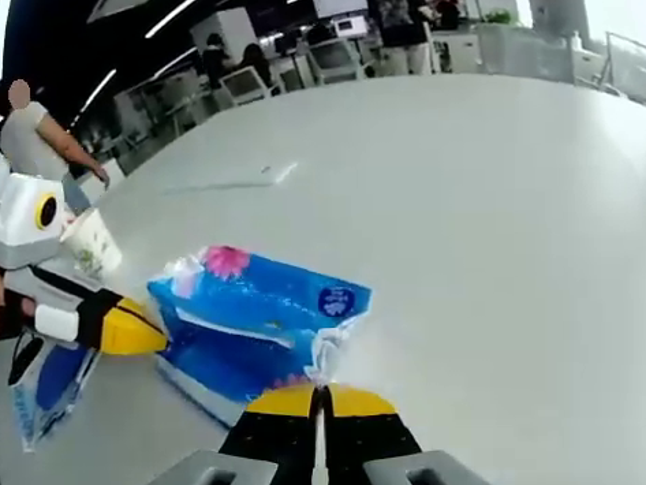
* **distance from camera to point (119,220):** 45.5 cm
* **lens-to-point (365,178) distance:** 29.1 cm
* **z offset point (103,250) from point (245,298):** 11.2 cm
